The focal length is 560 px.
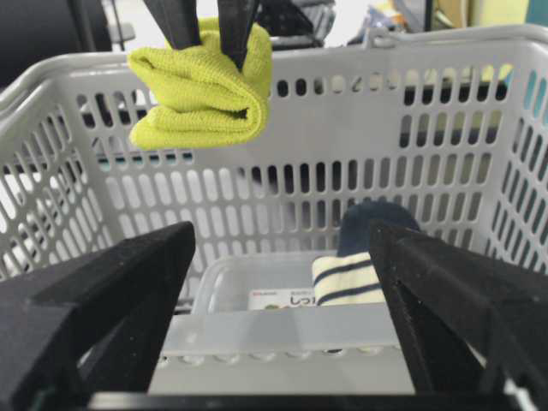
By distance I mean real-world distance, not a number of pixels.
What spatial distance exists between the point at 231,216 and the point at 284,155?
84 mm

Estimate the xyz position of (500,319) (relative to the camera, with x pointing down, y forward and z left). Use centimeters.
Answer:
(1.5, 8.1, -3.3)

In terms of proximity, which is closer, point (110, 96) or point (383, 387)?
point (383, 387)

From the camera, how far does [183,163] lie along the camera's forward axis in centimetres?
45.8

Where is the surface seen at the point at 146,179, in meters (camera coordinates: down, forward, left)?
(-0.029, 0.481, 0.107)

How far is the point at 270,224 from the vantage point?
48.7cm

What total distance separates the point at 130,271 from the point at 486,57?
1.216 ft

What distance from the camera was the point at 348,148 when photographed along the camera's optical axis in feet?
1.483

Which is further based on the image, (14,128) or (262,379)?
(14,128)

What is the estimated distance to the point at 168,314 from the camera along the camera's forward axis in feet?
0.446

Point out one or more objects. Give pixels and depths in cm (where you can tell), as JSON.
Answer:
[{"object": "clear box", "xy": [258, 300]}, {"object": "basket", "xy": [78, 197], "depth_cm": 42.6}]

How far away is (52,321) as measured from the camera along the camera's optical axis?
3.22 inches

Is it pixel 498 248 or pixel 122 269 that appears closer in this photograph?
pixel 122 269

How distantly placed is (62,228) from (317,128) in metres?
0.206

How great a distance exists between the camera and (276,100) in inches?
16.76

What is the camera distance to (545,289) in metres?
0.091

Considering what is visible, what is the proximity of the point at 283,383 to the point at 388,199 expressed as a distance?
0.862 feet

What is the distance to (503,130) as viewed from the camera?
441mm
